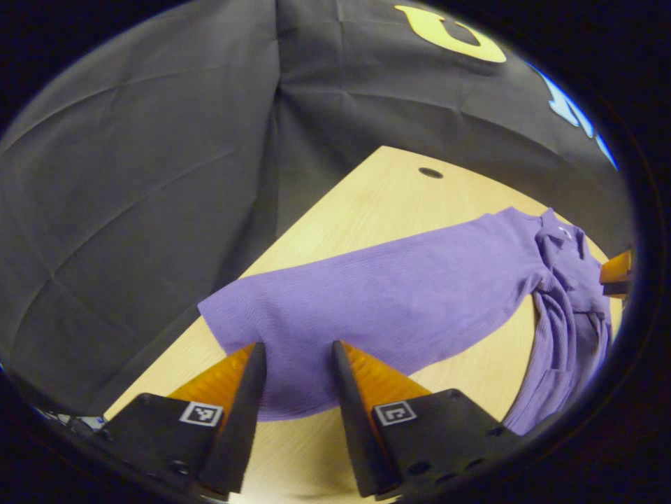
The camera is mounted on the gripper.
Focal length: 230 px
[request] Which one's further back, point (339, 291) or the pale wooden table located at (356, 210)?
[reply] the pale wooden table located at (356, 210)
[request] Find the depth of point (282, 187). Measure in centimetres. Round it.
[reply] approx. 100 centimetres
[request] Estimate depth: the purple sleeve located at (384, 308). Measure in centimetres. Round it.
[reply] approx. 17 centimetres
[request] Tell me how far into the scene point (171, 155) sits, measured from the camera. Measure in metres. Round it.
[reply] approx. 0.43 metres
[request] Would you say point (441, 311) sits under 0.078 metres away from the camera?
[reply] no
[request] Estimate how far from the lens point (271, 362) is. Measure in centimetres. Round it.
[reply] approx. 13 centimetres
